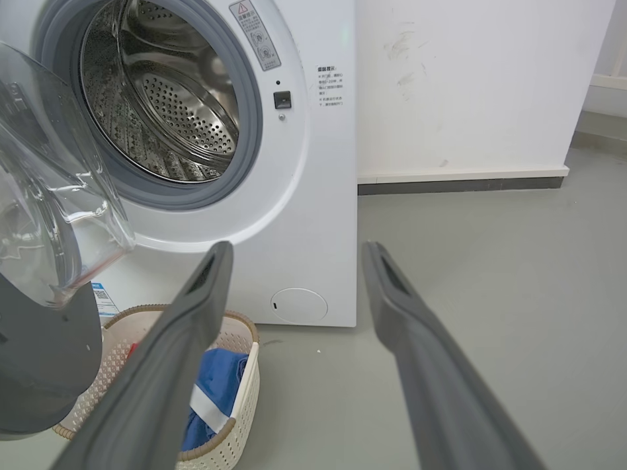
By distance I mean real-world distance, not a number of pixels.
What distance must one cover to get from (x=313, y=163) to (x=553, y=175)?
0.966m

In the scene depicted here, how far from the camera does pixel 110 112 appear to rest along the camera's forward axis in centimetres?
70.5

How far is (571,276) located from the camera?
0.786 meters

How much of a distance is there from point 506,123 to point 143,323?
1091 millimetres

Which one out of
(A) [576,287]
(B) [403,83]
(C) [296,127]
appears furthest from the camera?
(B) [403,83]

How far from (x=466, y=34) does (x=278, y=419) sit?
100.1cm

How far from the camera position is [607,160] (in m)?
1.216

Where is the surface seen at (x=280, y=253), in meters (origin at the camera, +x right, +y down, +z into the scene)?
(-0.059, 0.032, 0.569)

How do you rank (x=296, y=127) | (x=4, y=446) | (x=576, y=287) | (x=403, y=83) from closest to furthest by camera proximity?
(x=296, y=127) → (x=4, y=446) → (x=576, y=287) → (x=403, y=83)

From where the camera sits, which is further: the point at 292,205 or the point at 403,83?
the point at 403,83

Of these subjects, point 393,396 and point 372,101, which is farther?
point 372,101

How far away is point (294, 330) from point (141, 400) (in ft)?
2.230

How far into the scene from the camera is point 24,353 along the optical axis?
0.680 feet

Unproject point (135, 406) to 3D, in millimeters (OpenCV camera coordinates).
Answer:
(-34, 33, 59)

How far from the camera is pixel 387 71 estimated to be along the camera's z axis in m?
0.912

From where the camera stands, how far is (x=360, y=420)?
559 mm

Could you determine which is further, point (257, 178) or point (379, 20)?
point (379, 20)

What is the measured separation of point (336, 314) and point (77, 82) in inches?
24.11

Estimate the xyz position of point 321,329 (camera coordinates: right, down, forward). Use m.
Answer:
(0.016, 0.206, 0.714)

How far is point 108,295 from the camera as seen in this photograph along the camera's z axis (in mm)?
687

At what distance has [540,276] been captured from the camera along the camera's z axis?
2.603 ft

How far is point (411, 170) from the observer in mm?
1081

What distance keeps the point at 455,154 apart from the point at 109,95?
3.189 ft
